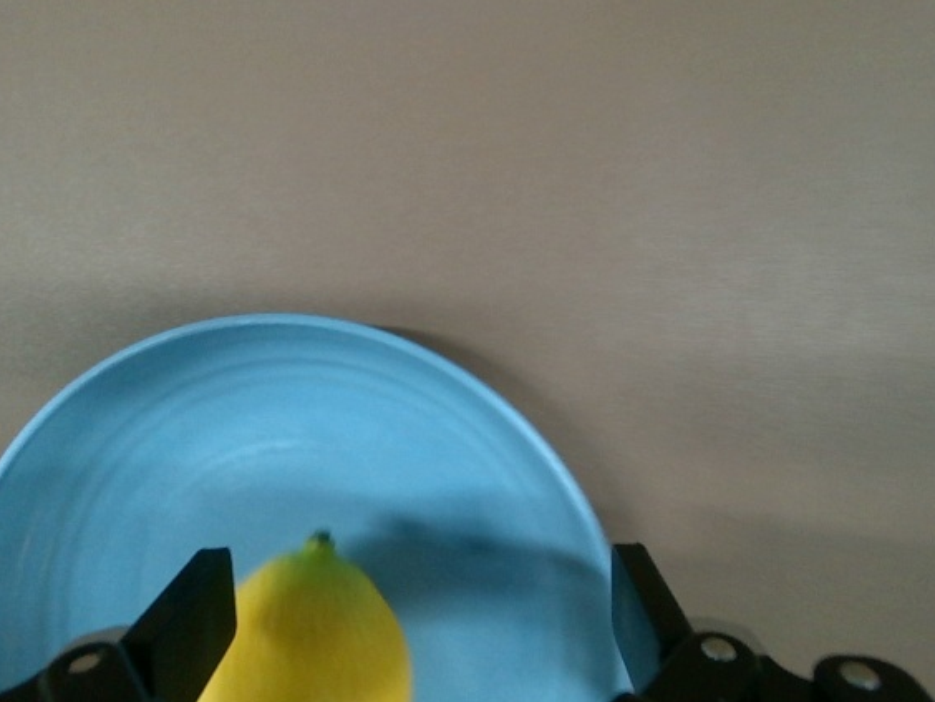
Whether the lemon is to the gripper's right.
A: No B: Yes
A

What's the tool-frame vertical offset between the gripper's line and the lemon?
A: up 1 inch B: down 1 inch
B

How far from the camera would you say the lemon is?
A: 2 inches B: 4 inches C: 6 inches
C

